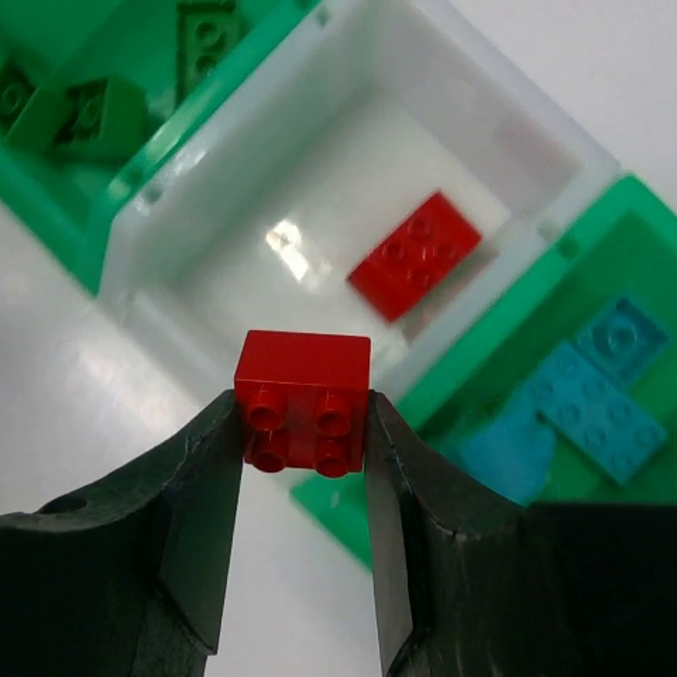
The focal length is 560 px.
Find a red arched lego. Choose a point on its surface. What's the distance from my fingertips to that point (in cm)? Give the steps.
Where the fingertips would meet: pixel (303, 404), depth ≈ 14.9 cm
Red arched lego: pixel (301, 384), depth ≈ 12.7 cm
Ahead = object depth − fingertip depth = 12.7 − 14.9 = -2.2 cm
Right of the fingertips ≈ 0.0 cm
Down from the fingertips ≈ -0.7 cm
Straight-line distance = √(ahead² + right² + down²) = √((-2.2)² + 0.0² + (-0.7)²) = 2.3 cm
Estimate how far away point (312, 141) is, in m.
0.270
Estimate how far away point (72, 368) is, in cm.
28.1
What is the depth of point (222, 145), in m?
0.202
